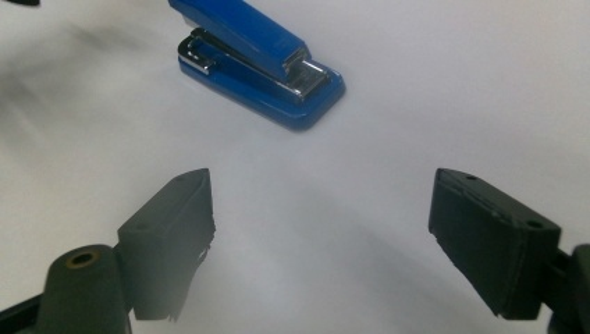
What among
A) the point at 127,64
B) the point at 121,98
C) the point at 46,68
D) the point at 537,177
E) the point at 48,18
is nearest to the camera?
the point at 537,177

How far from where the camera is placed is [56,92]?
253mm

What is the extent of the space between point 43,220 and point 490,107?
269 mm

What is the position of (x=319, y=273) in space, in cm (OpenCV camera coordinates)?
(1.1, 4.8, 13.6)

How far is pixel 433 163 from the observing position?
0.515 feet

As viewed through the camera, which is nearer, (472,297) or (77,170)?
(472,297)

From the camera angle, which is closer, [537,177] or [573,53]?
[537,177]

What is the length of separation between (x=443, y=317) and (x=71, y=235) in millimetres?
193

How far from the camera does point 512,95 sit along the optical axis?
0.566 feet

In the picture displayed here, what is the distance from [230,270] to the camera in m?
0.14

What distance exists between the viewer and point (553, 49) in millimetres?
187

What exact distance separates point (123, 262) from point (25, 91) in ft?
0.96

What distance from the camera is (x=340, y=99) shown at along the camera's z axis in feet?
0.64

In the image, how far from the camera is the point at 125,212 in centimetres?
17.3

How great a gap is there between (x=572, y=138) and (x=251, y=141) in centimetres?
17.1

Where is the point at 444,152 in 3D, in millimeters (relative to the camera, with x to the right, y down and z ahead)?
(80, -8, 160)

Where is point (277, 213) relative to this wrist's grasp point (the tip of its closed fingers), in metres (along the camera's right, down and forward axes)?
(-0.018, 0.018, 0.044)

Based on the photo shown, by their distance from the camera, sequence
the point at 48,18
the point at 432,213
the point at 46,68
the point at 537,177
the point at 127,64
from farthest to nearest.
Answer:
the point at 48,18 > the point at 46,68 > the point at 127,64 > the point at 537,177 > the point at 432,213

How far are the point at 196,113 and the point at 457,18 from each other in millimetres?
199

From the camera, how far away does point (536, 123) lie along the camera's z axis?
0.525 feet

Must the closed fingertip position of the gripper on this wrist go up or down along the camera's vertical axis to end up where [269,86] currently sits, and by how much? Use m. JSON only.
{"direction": "up", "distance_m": 0.056}

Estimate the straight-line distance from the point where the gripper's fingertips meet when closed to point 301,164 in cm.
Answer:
5.9

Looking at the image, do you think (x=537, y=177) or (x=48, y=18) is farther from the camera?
(x=48, y=18)

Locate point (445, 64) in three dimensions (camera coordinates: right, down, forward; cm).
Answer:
(9.8, -6.6, 19.5)

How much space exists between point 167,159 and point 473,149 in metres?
0.18

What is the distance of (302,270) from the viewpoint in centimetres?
13.8

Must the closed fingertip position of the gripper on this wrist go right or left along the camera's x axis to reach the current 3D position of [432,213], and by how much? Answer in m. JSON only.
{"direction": "right", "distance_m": 0.035}
